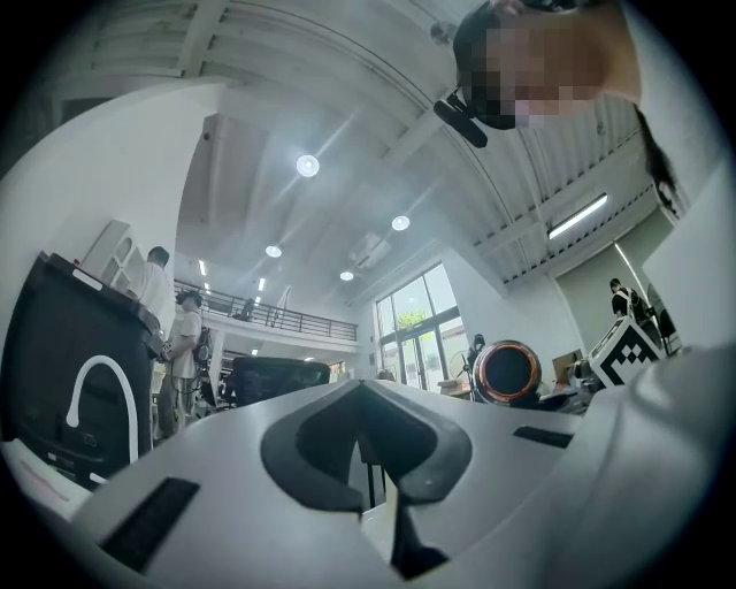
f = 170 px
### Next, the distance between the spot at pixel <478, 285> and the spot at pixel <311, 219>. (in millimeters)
4909 mm.

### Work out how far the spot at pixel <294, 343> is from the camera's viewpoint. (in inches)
220.3 in.

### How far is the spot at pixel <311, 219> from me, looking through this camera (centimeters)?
457.7 cm.

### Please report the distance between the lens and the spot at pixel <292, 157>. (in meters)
3.154 m.

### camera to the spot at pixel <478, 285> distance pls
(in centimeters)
402.1 cm.

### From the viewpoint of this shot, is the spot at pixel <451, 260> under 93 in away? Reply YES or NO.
NO.

